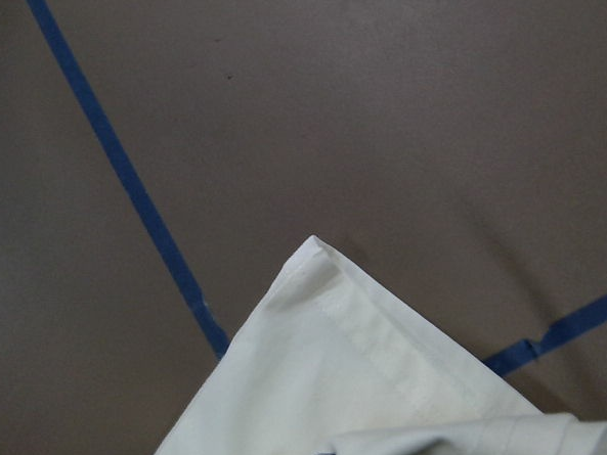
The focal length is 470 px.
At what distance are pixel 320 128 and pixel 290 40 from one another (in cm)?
4.9

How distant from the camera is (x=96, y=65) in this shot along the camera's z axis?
0.263 m

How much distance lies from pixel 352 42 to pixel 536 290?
0.147 m

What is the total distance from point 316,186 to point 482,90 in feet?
0.297

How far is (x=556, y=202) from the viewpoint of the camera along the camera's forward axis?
21.3 centimetres

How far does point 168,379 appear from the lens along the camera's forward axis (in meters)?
0.243

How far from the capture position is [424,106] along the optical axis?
8.98 inches

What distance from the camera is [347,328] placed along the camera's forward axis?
0.221 meters

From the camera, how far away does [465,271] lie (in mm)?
219

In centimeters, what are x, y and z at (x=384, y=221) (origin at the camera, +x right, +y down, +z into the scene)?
(3.9, -0.3, 22.8)

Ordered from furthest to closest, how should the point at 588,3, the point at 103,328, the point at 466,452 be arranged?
1. the point at 103,328
2. the point at 588,3
3. the point at 466,452

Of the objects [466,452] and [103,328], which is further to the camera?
[103,328]

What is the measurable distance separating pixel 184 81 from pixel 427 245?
0.500 ft

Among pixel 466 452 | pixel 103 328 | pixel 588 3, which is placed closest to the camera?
pixel 466 452

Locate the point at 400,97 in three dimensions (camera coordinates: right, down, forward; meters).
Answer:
(0.047, -0.063, 0.231)

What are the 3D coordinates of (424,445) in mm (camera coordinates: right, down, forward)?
(45, 81, 176)

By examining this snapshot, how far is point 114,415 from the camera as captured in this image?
0.812 feet

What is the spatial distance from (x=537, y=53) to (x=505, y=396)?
0.156m

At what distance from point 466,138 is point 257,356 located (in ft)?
0.471

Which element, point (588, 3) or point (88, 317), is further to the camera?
point (88, 317)

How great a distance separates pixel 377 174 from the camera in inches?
9.07

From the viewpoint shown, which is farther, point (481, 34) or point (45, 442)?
point (45, 442)

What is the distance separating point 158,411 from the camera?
0.796 ft
